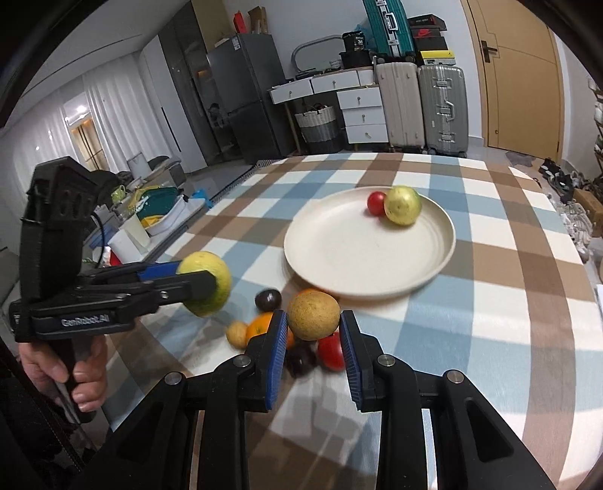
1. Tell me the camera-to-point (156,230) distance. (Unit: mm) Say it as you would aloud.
Seven hundred eight millimetres
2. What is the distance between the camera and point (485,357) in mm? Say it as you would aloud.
One hundred thirty-seven millimetres
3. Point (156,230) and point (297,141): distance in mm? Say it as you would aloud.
One thousand seven hundred seventy-nine millimetres
